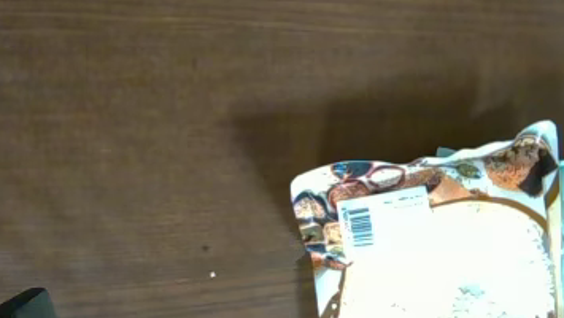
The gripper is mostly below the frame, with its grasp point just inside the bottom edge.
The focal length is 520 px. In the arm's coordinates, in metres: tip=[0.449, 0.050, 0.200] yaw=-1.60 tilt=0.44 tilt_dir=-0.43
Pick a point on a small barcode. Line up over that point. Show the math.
Small barcode: pixel (358, 215)
Where the gripper would land: (246, 171)
Offset right in the picture ≈ 0.056 m
Offset up in the picture ≈ -0.018 m
Picture right, in the arm's axes = (cos(yaw), sin(yaw)) = (cos(-1.60), sin(-1.60)) = (-0.029, -1.000)
Picture up, in the arm's axes = (-sin(yaw), cos(yaw)) = (1.000, -0.029)
Move = offset right × picture right + offset up × picture up = 0.056 × (-0.029, -1.000) + (-0.018) × (1.000, -0.029) = (-0.020, -0.055) m
New position = tip + move = (0.449, 0.050) + (-0.020, -0.055) = (0.429, -0.005) m
Length of the move = √((-0.020)² + (-0.055)²) = 0.059 m
Lined up before the move (within 0.02 m)? 0.059 ≥ 0.02, so no
